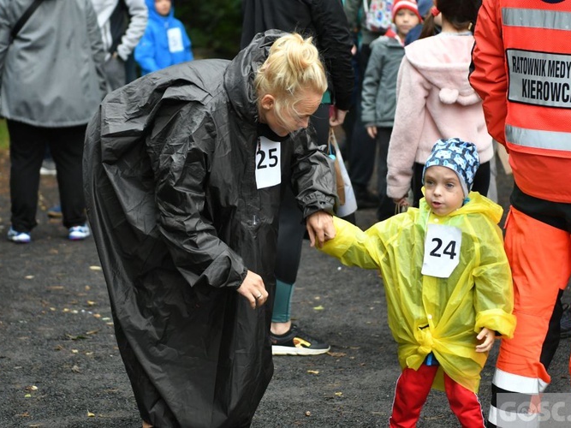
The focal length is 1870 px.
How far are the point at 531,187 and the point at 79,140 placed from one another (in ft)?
27.1

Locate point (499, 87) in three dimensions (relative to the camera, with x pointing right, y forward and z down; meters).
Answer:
(0.81, 7.10, -0.48)

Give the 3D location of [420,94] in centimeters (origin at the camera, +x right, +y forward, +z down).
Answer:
(68, 937, -60)

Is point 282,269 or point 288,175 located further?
point 282,269

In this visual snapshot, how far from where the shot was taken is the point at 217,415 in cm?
716

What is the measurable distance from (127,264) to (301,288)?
5661 mm

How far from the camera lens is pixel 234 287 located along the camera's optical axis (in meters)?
6.56

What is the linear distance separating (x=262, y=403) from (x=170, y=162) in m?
2.42

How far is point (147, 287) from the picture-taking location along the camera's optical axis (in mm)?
7066

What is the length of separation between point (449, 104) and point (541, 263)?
2621 mm

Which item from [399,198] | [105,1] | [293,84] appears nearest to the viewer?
[293,84]

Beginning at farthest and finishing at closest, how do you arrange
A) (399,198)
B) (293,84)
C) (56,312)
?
(56,312), (399,198), (293,84)

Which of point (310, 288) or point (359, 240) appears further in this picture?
point (310, 288)

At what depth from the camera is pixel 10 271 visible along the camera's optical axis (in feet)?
43.2

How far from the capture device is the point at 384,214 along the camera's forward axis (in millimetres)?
14564

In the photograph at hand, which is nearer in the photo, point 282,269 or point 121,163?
point 121,163

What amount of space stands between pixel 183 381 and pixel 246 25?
354 cm

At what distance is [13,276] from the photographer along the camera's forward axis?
13.0 metres

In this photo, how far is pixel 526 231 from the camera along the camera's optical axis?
22.7ft

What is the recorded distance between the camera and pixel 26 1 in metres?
13.9

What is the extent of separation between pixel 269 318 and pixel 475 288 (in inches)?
31.9

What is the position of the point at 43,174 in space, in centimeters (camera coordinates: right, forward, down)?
(-274, 2112, -45)

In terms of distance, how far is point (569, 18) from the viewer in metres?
6.37
